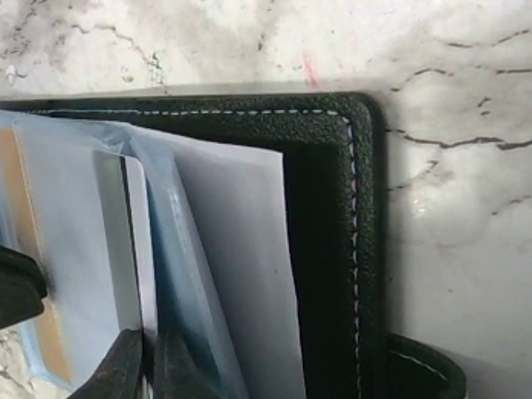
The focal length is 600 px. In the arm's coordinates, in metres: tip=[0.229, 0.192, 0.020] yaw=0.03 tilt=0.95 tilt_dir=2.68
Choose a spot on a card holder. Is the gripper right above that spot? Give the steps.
Card holder: at (379, 389)
Going straight down, the gripper lands at: (182, 329)
Error right in the image: about 0.060 m
Error up in the image: about 0.021 m, after correcting for the viewing angle (in raw pixels, the point is below the landing spot)
Image right, in the arm's axes = (cos(yaw), sin(yaw)) = (cos(0.03), sin(0.03)) = (1.000, 0.030)
Image up, in the arm's axes = (-sin(yaw), cos(yaw)) = (-0.030, 1.000)
Move = error right * image right + error up * image up = 0.060 * (1.000, 0.030) + 0.021 * (-0.030, 1.000) = (0.059, 0.023) m
Goal = tip + move = (0.229, 0.192) + (0.059, 0.023) = (0.288, 0.215) m
Distance to move = sqrt(0.059^2 + 0.023^2) = 0.063 m
Lined up (within 0.02 m)? 0.063 >= 0.02, so no
